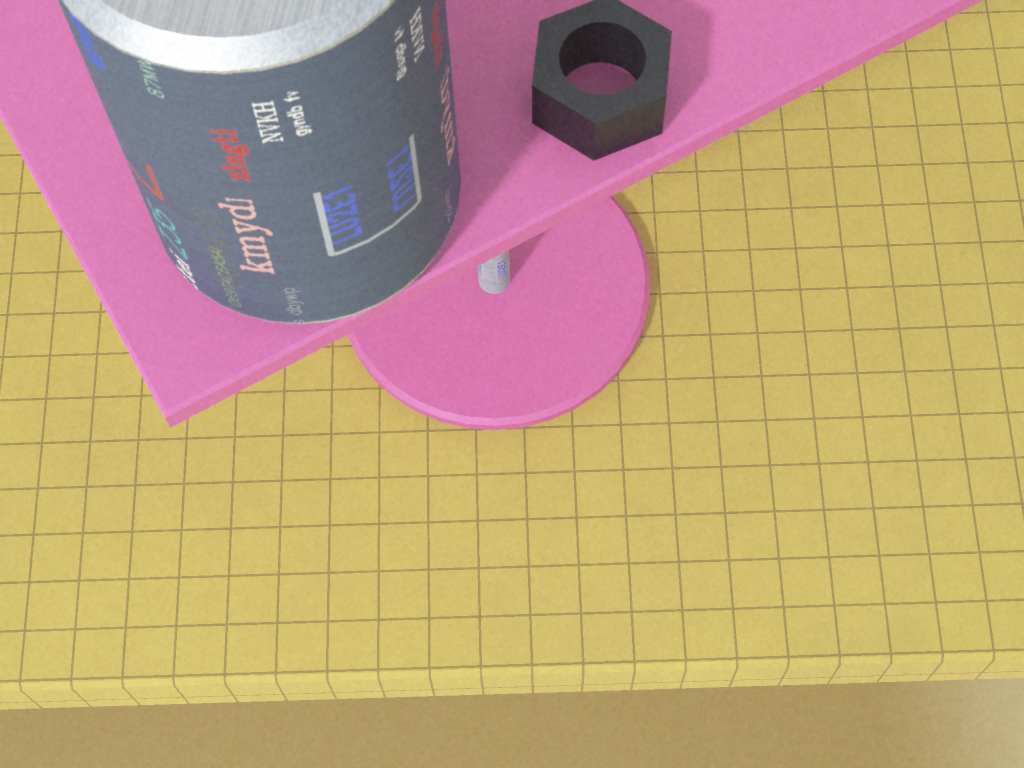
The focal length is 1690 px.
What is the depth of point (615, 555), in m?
0.583
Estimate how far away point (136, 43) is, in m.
0.299
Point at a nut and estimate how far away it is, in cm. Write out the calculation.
Pixel: (600, 43)
Opposite edges: (533, 74), (667, 85)
Size in the image = √((667 - 533)² + (85 - 74)²) = 134 px
Physical size ≈ 3.2 cm
Distance from the camera = focal length · physical size / size in the image = 1690 · 3.2 / 134 = 40.4 cm
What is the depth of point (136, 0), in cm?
29.9
